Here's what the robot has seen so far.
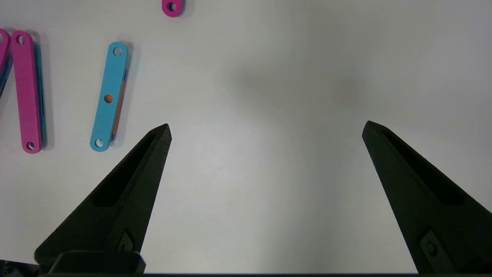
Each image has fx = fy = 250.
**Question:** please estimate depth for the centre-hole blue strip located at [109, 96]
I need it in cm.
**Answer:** 27.1 centimetres

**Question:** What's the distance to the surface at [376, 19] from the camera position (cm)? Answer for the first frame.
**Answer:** 26.3 centimetres

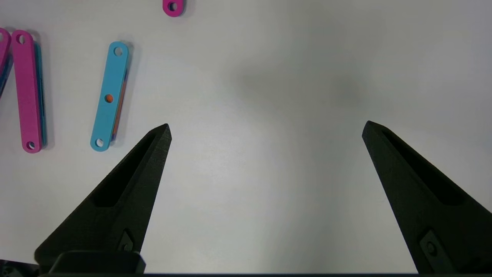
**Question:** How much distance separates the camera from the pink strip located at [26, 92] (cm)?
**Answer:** 26.6 centimetres

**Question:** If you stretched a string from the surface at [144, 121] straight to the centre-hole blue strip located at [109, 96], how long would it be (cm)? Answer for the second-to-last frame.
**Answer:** 4.4 centimetres

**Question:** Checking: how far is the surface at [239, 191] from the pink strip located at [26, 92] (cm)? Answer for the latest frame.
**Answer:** 25.5 centimetres

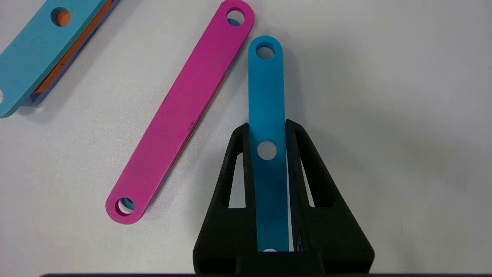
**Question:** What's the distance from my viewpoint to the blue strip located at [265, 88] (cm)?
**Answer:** 12.7 centimetres

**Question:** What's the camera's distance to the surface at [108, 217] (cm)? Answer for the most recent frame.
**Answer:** 13.8 centimetres

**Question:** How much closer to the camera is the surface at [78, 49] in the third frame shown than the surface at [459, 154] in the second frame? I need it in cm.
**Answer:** 15.4 centimetres

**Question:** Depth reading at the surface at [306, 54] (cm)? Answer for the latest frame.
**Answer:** 14.2 centimetres

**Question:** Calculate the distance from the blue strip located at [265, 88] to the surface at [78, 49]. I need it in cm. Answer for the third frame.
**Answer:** 10.1 centimetres

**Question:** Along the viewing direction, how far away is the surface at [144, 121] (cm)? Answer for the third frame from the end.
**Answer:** 28.3 centimetres

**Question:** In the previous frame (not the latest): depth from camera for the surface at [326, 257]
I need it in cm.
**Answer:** 30.8 centimetres

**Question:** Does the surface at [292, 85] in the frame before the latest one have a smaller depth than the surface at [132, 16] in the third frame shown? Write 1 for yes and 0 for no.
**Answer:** 0

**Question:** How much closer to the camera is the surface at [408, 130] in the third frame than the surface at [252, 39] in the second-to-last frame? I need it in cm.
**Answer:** 11.9 centimetres

